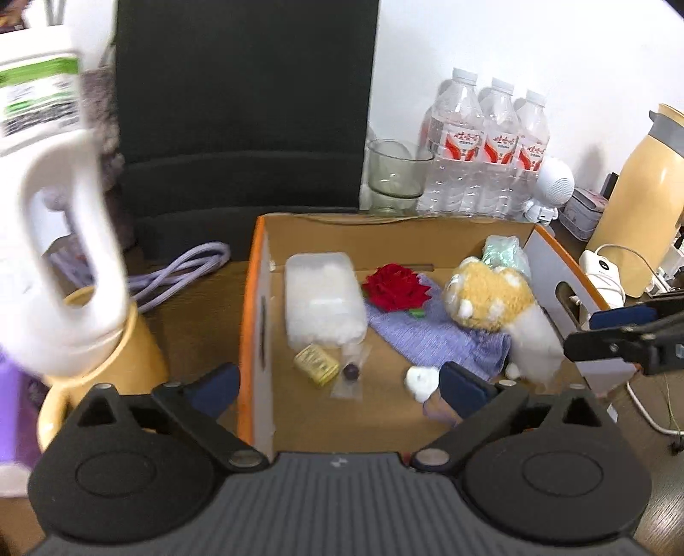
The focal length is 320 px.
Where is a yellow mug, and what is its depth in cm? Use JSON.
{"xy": [116, 368], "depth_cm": 16.1}
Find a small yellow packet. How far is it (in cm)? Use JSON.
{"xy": [315, 362], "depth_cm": 24.5}
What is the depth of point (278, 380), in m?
0.241
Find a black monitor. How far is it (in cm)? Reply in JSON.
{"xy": [243, 103], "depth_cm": 24.5}
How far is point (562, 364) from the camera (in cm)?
26.5
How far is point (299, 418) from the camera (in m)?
0.219
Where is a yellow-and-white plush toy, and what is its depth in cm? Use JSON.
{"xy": [490, 295], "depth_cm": 24.4}
